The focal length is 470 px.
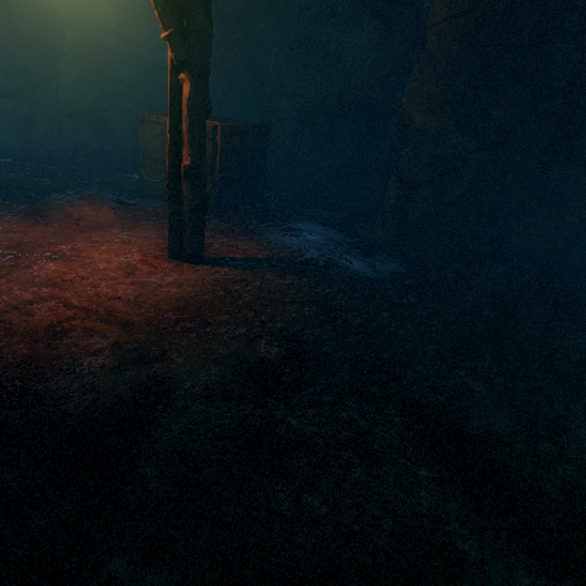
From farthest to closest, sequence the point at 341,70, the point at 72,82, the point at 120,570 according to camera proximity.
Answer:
the point at 72,82 → the point at 341,70 → the point at 120,570

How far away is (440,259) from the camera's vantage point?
8.00m

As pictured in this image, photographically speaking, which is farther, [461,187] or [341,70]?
[341,70]

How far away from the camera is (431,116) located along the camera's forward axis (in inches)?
319

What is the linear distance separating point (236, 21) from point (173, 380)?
1115 centimetres

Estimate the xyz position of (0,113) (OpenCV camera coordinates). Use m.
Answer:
(-7.88, -4.75, 12.74)

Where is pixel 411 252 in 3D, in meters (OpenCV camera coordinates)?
(1.98, -0.64, 8.25)

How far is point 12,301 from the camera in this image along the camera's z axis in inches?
201

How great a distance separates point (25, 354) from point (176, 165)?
343cm

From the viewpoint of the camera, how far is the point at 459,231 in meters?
8.15

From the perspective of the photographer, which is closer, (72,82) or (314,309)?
(314,309)

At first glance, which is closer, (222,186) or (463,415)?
(463,415)

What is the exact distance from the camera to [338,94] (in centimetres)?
1125

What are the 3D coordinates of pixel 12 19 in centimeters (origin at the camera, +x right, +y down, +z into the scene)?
(-706, -674, 1218)

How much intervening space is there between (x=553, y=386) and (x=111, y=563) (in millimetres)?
4467

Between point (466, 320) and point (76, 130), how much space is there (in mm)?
12151

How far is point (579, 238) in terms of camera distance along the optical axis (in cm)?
904

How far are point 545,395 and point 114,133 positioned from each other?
1304cm

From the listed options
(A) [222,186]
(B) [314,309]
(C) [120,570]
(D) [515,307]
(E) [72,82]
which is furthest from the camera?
(E) [72,82]

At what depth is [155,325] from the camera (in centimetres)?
504

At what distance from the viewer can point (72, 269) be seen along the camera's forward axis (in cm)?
612

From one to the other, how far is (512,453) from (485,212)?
566cm

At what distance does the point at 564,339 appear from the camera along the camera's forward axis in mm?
5808
